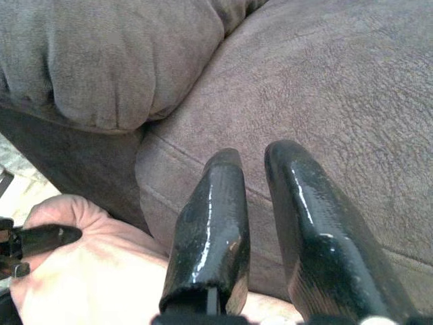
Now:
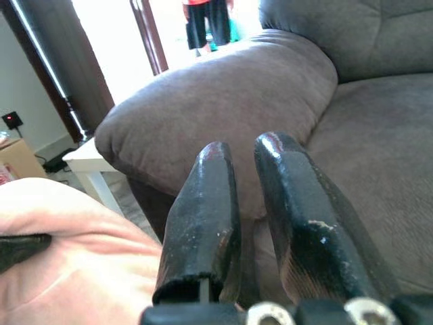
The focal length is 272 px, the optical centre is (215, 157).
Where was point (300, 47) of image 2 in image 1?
out of view
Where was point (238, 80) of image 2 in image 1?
out of view
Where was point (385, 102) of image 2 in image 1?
out of view
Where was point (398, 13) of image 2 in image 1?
out of view
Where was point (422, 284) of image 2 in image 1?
[386, 242]
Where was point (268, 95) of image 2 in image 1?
out of view
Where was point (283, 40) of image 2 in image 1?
out of view
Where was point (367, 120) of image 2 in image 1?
out of view
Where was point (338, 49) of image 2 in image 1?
out of view
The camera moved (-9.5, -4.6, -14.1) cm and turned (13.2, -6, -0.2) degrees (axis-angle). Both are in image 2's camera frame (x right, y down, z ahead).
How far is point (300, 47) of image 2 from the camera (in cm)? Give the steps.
In image 1: out of view, so can't triangulate
Depth by eye ≈ 60.3 cm
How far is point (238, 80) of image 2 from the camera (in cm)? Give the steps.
In image 1: out of view, so can't triangulate
Depth by eye ≈ 38.4 cm
